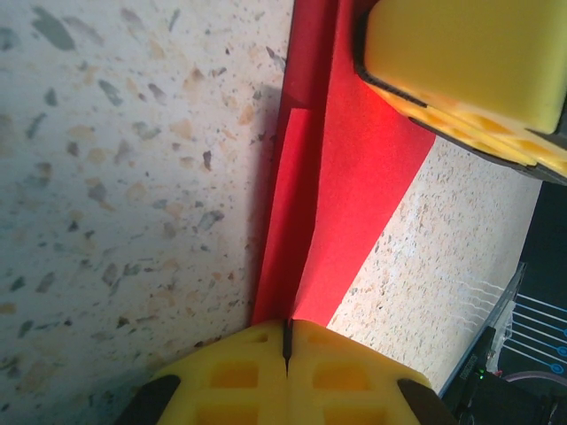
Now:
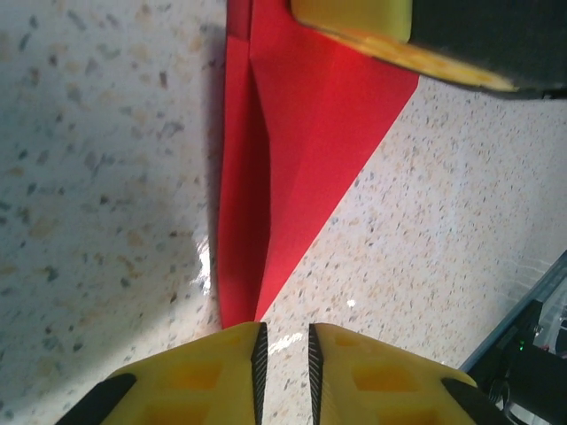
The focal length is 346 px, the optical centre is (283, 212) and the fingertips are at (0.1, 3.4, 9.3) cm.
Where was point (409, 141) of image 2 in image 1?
[422, 199]
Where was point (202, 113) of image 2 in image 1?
[245, 196]
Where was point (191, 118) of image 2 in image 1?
[233, 203]
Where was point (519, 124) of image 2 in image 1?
[499, 171]
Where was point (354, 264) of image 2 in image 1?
[365, 330]
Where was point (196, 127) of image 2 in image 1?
[237, 213]
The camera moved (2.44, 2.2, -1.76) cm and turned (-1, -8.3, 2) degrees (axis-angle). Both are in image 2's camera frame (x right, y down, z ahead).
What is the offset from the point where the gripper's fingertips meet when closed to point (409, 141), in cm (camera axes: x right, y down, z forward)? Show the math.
Match in image 1: (422, 199)
Lens distortion: small
Without the rotation = (422, 199) rotated by (1, 8.3, -2) degrees = (484, 186)
Shift in x = 484 − 409 = 75 px
Pixels from centre = 484 − 283 = 201 px
Depth = (focal length × move right − pixels from centre × move ahead) / shift = (346 × 2.44 − 201 × (-1.76)) / 75 = (844.24 − (-353.76)) / 75 = 1198 / 75 = 16.0 cm
Right of the camera = (x − centre x) × depth / focal length = (409 − 283) × 16.0 / 346 = 5.8 cm
Down from the camera = (y − centre y) × depth / focal length = (141 − 212) × 16.0 / 346 = -3.3 cm
From the fingertips = (right, down, depth) − fingertips = (5.8, -3.3, 16.0) − (0.1, 3.4, 9.3) = (5.7, -6.7, 6.7) cm
Is that point where the fingertips would close? no
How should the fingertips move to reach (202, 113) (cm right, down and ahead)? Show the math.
Match in image 1: (245, 196)
Lens distortion: small
Without the rotation = (245, 196) rotated by (1, 8.3, -2) degrees = (295, 190)
Shift in x = 295 − 202 = 93 px
Pixels from centre = 295 − 283 = 12 px
Depth = (focal length × move right − pixels from centre × move ahead) / shift = (346 × 2.44 − 12 × (-1.76)) / 93 = (844.24 − (-21.12)) / 93 = 865.36 / 93 = 9.3 cm
Right of the camera = (x − centre x) × depth / focal length = (202 − 283) × 9.3 / 346 = -2.2 cm
Down from the camera = (y − centre y) × depth / focal length = (113 − 212) × 9.3 / 346 = -2.7 cm
From the fingertips = (right, down, depth) − fingertips = (-2.2, -2.7, 9.3) − (0.1, 3.4, 9.3) = (-2.3, -6.1, 0.0) cm
Is that point where the fingertips would close? no
